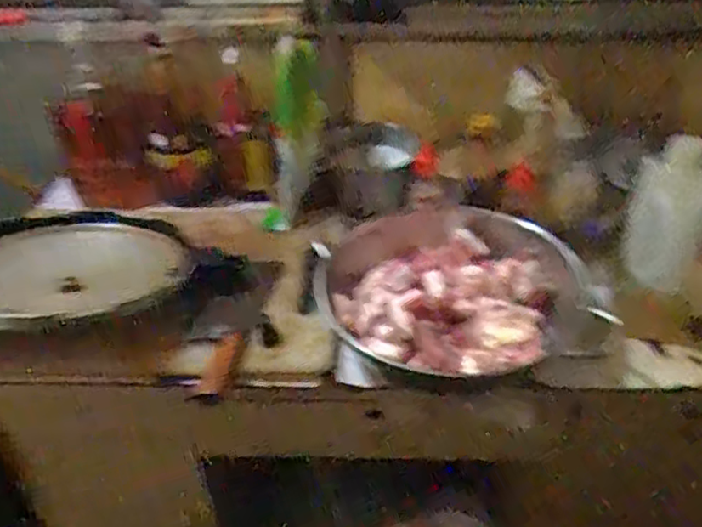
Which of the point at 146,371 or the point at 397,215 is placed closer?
the point at 146,371

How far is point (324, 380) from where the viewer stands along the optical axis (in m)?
0.809

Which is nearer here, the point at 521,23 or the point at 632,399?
the point at 632,399

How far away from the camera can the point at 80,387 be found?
795 mm

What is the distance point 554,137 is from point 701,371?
400 millimetres

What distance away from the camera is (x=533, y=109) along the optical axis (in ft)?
3.183

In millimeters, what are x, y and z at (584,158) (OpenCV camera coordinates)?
(367, -165, 1032)

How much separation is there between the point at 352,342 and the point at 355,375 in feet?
0.133

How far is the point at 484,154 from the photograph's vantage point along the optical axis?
100.3 centimetres

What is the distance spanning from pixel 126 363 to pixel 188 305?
0.152 metres

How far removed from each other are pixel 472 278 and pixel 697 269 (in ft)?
0.918

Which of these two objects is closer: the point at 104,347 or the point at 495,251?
the point at 104,347

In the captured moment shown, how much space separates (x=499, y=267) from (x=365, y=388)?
0.235m

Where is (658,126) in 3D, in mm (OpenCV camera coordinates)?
(466, -208, 994)

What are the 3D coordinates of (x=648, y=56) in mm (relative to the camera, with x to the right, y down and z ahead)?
(436, -303, 960)

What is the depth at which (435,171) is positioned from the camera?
1029 millimetres

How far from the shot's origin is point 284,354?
83.4 cm

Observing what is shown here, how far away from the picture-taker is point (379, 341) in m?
0.818

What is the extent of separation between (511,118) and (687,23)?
269 millimetres

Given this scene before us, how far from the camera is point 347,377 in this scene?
0.801m

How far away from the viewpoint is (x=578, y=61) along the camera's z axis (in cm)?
95.2
